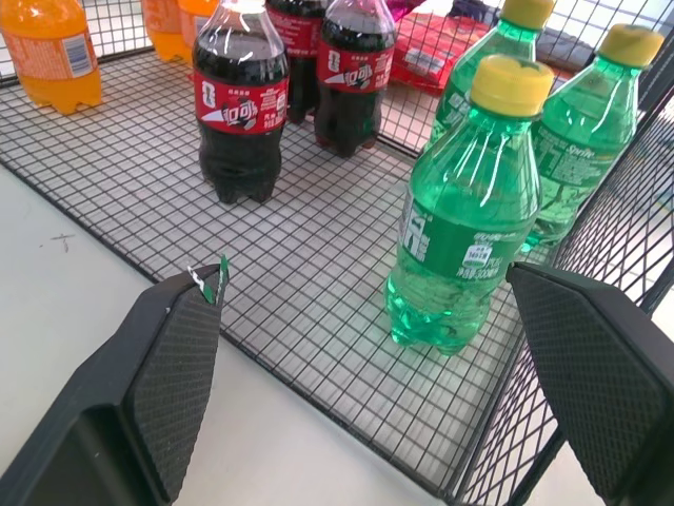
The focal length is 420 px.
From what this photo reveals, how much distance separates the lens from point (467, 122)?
17.6cm

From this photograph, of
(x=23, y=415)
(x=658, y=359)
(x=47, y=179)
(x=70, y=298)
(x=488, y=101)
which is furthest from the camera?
(x=47, y=179)

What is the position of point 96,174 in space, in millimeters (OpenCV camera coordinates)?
(-188, -61, 328)

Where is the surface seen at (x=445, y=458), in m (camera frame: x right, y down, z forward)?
(0.058, 0.106, 0.211)

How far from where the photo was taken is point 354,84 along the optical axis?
34.0cm

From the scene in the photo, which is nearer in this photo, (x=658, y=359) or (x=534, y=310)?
(x=658, y=359)

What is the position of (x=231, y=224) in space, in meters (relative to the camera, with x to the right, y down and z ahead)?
(-0.076, -0.021, 0.313)

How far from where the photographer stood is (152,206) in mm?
312

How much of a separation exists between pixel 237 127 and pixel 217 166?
32mm

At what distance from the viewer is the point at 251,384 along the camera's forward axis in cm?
22.5

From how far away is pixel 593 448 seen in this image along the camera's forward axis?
0.232 feet

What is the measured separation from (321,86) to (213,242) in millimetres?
162

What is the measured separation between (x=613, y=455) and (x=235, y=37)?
269mm

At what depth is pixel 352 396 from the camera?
23.0cm

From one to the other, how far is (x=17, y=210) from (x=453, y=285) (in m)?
0.295

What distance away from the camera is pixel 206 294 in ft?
0.297

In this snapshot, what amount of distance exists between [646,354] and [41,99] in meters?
0.440

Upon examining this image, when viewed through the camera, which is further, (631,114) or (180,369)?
(631,114)

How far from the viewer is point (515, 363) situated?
0.261 meters

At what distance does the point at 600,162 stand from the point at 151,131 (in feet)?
1.198

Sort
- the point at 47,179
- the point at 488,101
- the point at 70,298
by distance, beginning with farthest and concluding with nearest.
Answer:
the point at 47,179 → the point at 70,298 → the point at 488,101

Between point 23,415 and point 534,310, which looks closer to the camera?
point 534,310

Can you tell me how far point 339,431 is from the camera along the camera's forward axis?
215 mm
